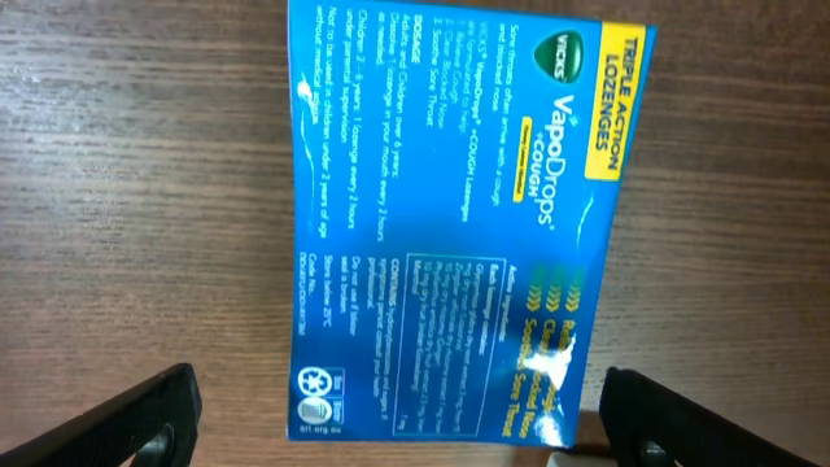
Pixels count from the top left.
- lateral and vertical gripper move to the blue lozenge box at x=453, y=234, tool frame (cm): right by 1.0 and up by 2.9
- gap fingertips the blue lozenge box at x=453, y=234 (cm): 3.6
